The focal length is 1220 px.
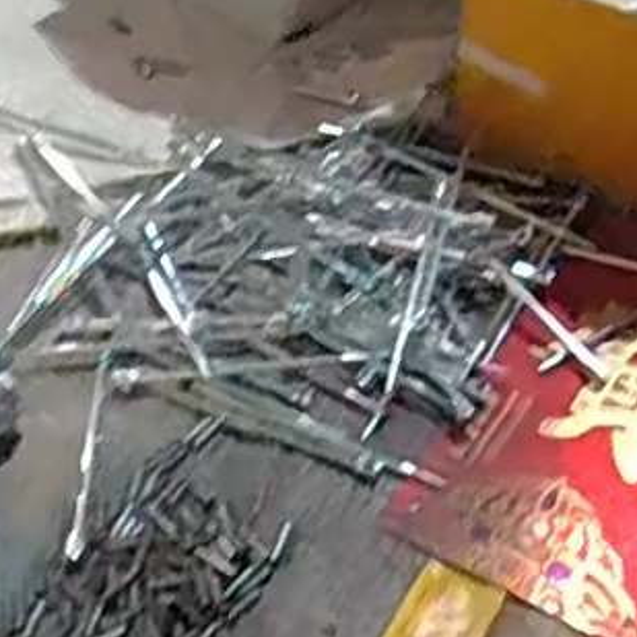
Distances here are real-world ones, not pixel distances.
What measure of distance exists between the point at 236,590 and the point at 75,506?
5.9 centimetres

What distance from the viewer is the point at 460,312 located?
422 millimetres

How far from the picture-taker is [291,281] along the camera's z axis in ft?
1.42

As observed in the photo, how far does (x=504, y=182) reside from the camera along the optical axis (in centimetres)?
46.4

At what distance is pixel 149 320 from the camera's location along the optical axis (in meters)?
0.43

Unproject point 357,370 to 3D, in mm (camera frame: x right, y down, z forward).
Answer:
(13, 17, 407)

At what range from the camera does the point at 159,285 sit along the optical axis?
0.44 meters

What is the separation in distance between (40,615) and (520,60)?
0.818 ft

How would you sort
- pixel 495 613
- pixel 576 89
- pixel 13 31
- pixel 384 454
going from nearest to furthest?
pixel 495 613
pixel 384 454
pixel 576 89
pixel 13 31

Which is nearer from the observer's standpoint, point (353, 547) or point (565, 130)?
point (353, 547)

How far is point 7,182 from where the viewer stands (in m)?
0.47

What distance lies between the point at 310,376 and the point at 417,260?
57 mm

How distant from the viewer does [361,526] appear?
370 mm

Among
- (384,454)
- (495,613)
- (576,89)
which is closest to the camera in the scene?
(495,613)

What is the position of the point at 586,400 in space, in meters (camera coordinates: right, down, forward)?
(0.087, 0.027, 0.392)

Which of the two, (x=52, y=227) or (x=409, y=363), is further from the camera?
(x=52, y=227)

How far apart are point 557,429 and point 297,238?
0.386 ft

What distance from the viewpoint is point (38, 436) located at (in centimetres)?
39.8

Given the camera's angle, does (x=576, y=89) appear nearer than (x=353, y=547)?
No

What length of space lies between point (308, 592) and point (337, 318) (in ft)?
0.33

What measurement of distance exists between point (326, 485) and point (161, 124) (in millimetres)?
180

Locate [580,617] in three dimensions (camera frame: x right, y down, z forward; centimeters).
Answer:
(7.4, 8.4, 34.5)

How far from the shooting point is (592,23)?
0.41 metres
